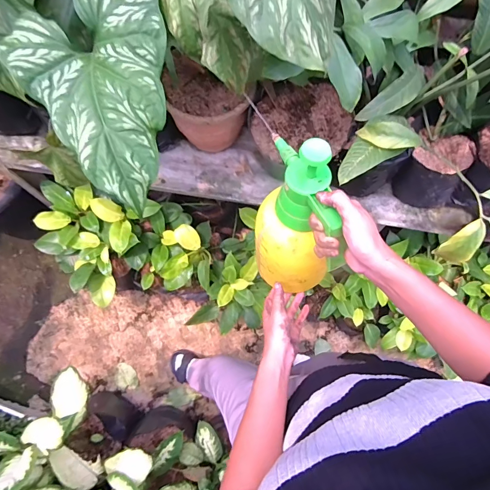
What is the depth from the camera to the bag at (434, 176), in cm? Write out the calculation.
Edges: (393, 194), (473, 142)
Actual size across the line of sight ≈ 24.2 cm
Size in pixels = √((473 − 393)² + (194 − 142)²) = 95 px
Focal length ≈ 350 px
Depth = focal length × actual size ÷ size in pixels = 350 × 24.2 ÷ 95 = 89.2 cm
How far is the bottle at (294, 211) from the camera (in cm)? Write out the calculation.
Edges: (305, 140), (298, 293)
Actual size across the line of sight ≈ 21.1 cm
Size in pixels = √((305 − 298)² + (293 − 140)²) = 153 px
Depth = focal length × actual size ÷ size in pixels = 350 × 21.1 ÷ 153 = 48.3 cm
